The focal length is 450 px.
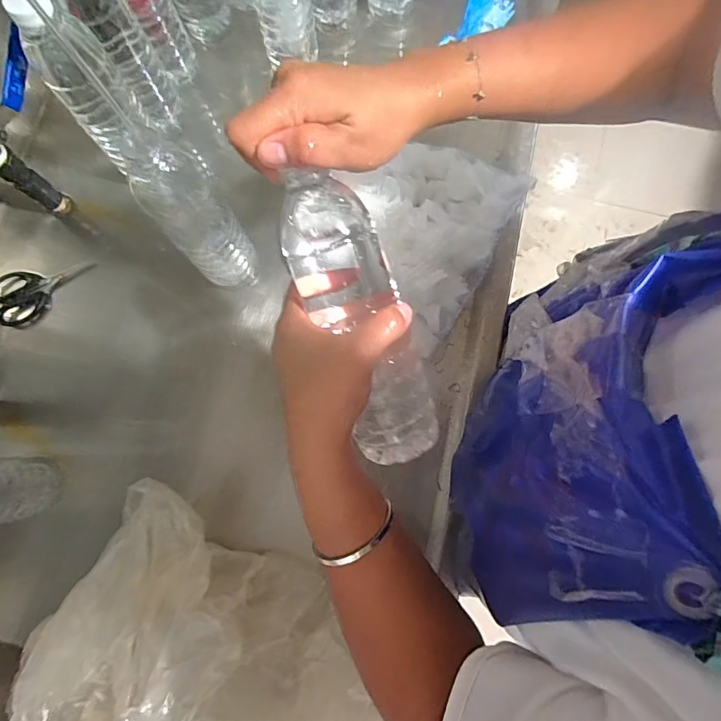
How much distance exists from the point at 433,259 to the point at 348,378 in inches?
9.34

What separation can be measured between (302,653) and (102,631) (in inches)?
6.66

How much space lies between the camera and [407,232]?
0.451 meters

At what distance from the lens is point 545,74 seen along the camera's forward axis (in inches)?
11.57

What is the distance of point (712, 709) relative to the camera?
13.3 cm

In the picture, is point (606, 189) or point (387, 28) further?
point (606, 189)

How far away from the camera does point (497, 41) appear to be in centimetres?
28.1

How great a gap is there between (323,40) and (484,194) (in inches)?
12.41

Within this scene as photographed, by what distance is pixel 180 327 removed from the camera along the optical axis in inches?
20.26

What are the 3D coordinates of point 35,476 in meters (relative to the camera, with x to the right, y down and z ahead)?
(-0.328, 0.118, 0.465)

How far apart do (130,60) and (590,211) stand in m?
1.415

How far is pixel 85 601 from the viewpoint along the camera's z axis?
1.222 ft

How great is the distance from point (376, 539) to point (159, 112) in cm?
52.7

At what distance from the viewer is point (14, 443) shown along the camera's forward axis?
0.519 m

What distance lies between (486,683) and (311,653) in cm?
22.8

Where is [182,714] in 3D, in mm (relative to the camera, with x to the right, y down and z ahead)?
(-143, 286, 369)

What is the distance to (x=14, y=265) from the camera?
52.4 cm

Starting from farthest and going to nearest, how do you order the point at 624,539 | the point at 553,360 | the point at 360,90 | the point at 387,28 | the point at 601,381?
1. the point at 387,28
2. the point at 360,90
3. the point at 553,360
4. the point at 601,381
5. the point at 624,539

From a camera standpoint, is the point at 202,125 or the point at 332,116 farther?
the point at 202,125

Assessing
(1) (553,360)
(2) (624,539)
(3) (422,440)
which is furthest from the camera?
(3) (422,440)

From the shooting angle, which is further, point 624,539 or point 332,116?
point 332,116

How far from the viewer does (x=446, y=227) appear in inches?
18.00

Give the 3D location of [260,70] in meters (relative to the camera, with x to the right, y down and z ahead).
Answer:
(-0.128, -0.377, 0.585)
